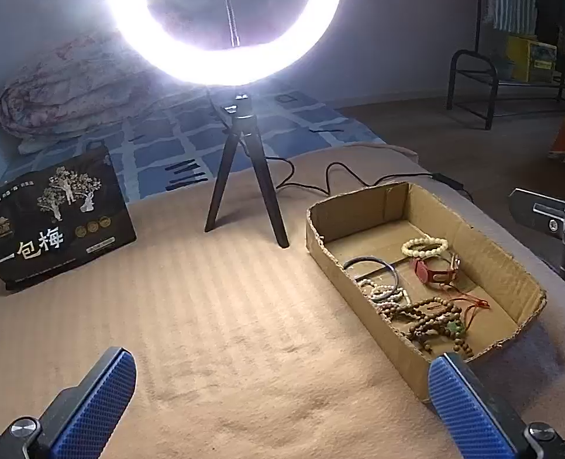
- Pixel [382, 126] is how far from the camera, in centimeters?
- It's roughly 166 centimeters from the lens.
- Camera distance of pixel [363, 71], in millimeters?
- 1816 millimeters or so.
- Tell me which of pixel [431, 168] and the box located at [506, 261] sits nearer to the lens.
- The box located at [506, 261].
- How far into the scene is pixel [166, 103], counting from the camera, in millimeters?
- 1098 millimeters.
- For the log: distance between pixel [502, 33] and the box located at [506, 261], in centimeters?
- I'd say 206 centimeters.
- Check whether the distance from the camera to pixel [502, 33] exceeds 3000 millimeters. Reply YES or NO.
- NO.
